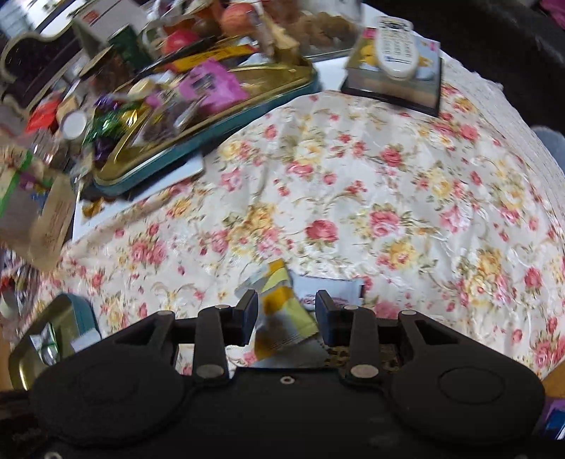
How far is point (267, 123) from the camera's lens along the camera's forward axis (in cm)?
24.9

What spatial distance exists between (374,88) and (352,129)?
7.2cm

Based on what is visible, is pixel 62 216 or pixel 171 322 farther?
pixel 62 216

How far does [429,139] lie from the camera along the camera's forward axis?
22.8 centimetres

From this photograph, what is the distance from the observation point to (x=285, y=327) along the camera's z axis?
0.172 m

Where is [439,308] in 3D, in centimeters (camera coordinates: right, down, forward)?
(11.5, 5.8, 17.3)

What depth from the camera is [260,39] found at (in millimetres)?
251

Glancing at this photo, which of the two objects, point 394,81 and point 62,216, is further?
point 62,216

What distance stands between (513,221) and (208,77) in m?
0.344

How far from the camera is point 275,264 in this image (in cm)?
20.8

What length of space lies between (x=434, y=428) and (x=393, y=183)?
0.218 m

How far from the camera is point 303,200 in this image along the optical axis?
9.17 inches

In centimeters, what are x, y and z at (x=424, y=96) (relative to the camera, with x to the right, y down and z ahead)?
(15.0, -15.0, 23.6)

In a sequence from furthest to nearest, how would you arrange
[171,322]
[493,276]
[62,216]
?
[62,216] > [493,276] > [171,322]

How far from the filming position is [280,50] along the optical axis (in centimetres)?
25.3

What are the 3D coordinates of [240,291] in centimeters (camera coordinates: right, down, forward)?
(-4.0, 4.9, 21.2)

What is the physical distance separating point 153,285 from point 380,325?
22.4 centimetres

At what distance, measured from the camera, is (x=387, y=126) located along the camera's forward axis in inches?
9.61

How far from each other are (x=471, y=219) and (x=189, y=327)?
0.758 ft

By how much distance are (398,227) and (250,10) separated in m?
0.416

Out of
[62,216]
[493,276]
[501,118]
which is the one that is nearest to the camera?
[493,276]

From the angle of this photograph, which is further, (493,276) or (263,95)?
(263,95)

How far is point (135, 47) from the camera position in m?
0.315
